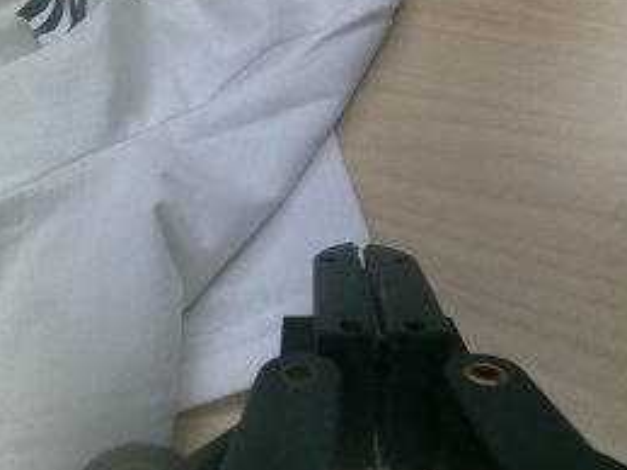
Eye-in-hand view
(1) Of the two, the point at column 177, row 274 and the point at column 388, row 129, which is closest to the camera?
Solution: The point at column 177, row 274.
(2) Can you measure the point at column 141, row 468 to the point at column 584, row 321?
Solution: 10.3 cm.
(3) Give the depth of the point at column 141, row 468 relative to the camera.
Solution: 5.5 cm.
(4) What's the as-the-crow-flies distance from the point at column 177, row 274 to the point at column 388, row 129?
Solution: 7.9 cm.
